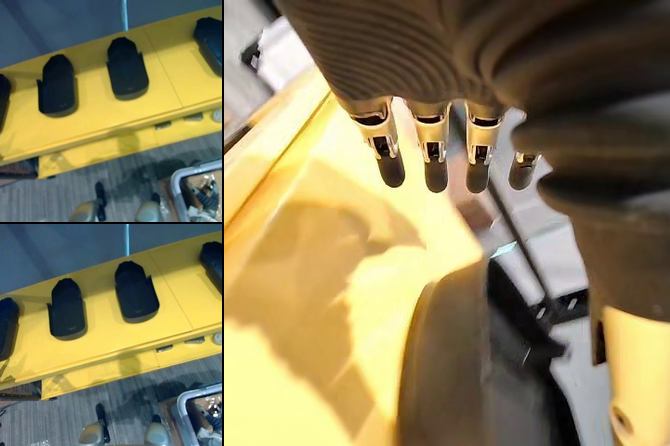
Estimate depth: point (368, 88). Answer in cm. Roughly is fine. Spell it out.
eight centimetres

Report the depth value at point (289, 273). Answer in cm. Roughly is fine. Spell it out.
ten centimetres

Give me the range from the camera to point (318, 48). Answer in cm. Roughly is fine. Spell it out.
seven centimetres

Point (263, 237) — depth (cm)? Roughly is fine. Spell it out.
nine centimetres

